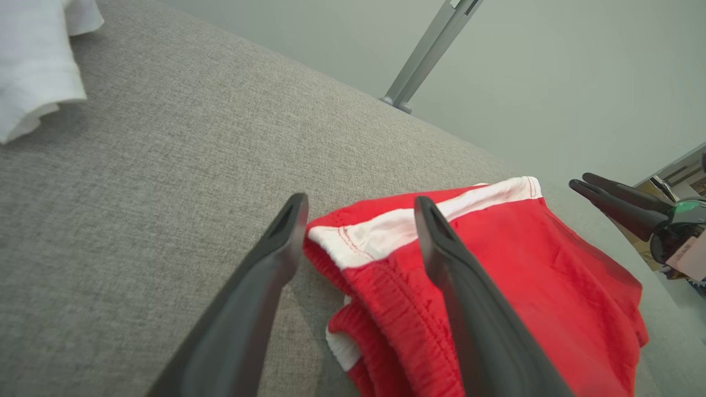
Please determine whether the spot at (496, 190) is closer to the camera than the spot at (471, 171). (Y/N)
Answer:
Y
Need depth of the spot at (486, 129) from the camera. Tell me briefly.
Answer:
Depth: 28.6 inches.
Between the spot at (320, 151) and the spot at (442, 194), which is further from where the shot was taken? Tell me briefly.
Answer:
The more distant is the spot at (442, 194).
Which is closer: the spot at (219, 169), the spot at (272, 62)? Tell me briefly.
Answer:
The spot at (219, 169) is closer.
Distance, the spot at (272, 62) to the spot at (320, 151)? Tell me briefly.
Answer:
They're about 4.8 inches apart.
